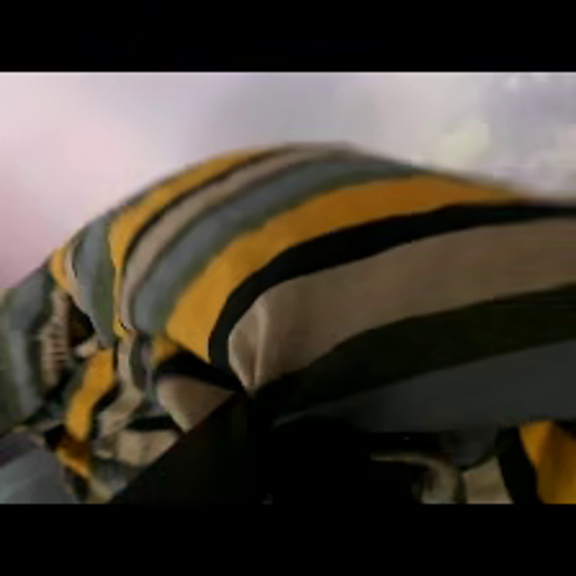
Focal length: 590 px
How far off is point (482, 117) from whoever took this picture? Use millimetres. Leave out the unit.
243
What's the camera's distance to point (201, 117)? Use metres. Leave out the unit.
0.327
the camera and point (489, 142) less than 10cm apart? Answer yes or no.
No.
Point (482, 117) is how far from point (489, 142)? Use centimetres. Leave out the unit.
1.1
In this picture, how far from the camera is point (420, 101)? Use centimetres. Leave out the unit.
25.5
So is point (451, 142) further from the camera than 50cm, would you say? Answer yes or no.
No.
